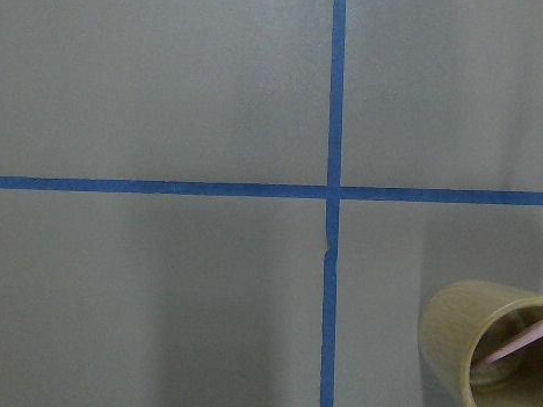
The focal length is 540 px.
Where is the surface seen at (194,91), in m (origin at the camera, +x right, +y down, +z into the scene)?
(-0.061, -0.089, 0.422)

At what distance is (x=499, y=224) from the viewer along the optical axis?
0.40 metres

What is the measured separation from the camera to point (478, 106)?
40.0 centimetres

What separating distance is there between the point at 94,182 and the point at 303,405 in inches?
9.17

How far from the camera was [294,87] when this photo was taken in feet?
1.36

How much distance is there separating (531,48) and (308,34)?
6.78 inches

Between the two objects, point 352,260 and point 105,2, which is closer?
point 352,260

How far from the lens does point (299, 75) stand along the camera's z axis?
41.5 centimetres

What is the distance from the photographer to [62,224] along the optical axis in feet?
1.41

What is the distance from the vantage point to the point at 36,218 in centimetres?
43.1

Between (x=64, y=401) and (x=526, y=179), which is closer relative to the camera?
(x=526, y=179)

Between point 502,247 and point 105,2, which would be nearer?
point 502,247

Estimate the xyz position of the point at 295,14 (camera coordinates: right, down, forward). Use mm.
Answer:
(19, -150, 417)

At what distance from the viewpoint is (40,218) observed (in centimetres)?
43.1

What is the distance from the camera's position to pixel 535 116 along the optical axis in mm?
395

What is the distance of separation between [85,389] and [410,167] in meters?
0.30

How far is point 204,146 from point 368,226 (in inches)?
5.54

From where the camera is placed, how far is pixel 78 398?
42.2 cm

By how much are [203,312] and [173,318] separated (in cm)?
2.4

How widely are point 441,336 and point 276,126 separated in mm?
193

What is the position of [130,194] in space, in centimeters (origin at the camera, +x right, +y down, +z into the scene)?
(-11.0, -0.7, 42.4)
